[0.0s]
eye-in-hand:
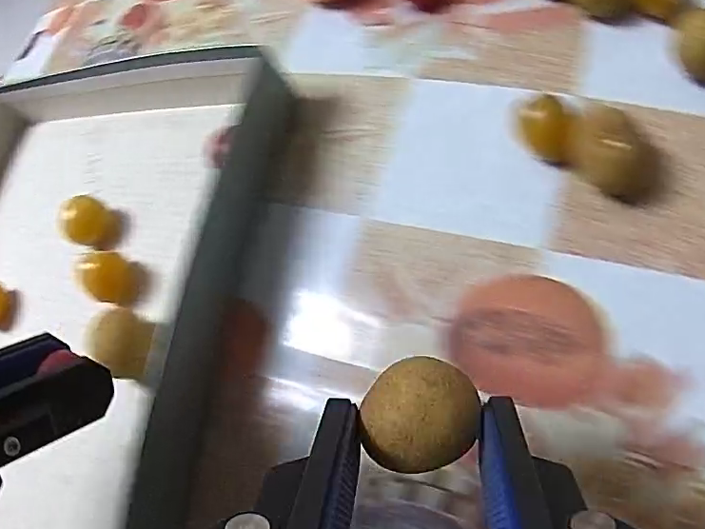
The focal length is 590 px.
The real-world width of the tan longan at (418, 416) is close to 1.0 inches.
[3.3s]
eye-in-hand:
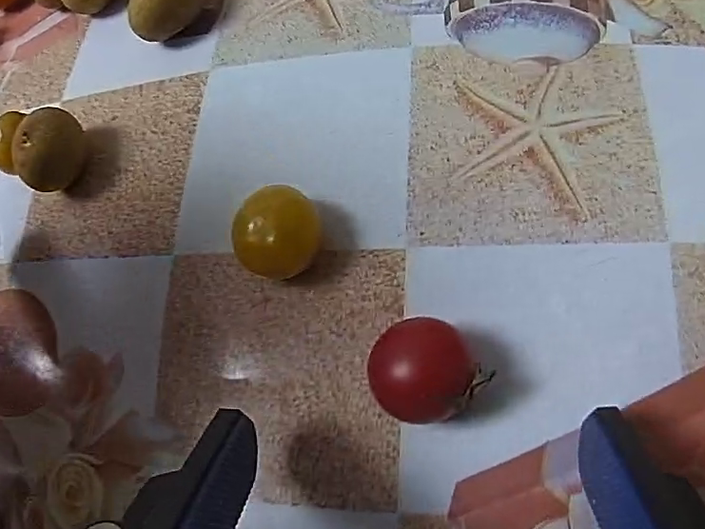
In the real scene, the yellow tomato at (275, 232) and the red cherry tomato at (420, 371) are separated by 1.8 inches, point to point.
